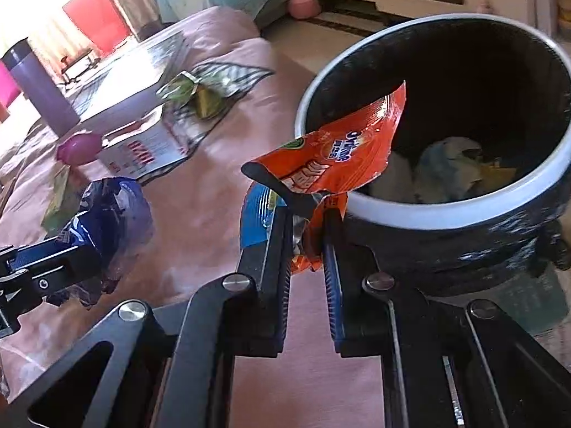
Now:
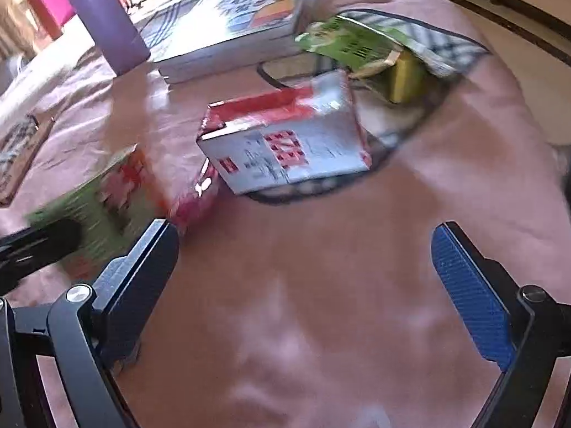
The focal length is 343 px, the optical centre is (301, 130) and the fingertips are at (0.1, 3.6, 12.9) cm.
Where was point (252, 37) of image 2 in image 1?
[137, 95]
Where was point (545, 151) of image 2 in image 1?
[280, 126]
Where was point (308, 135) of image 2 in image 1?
[148, 141]
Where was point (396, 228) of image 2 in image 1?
[193, 180]
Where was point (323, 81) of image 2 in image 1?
[154, 111]
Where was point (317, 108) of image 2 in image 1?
[147, 125]
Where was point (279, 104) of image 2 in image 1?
[135, 128]
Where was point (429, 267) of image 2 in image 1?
[204, 195]
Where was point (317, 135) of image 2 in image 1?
[153, 141]
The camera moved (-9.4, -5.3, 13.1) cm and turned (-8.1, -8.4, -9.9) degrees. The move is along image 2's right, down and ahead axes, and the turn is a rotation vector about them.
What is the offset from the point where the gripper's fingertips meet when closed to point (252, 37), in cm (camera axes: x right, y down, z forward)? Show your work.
Match in image 1: (137, 95)
Lens distortion: too large to triangulate
Estimated depth ≈ 28.8 cm
Right of the camera ≈ -4.3 cm
Down from the camera ≈ -8.1 cm
Offset = (right, down, depth) − fingertips = (-4.3, -8.1, 28.8) − (0.1, 3.6, 12.9) = (-4.4, -11.7, 15.9) cm
Is that point where the fingertips would close? no
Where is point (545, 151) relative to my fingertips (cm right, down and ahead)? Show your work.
Match in image 1: (280, 126)
Lens distortion: too large to triangulate
Estimated depth ≈ 14.1 cm
Right of the camera ≈ 12.3 cm
Down from the camera ≈ 1.1 cm
Offset = (right, down, depth) − fingertips = (12.3, 1.1, 14.1) − (0.1, 3.6, 12.9) = (12.2, -2.5, 1.2) cm
Is that point where the fingertips would close? no
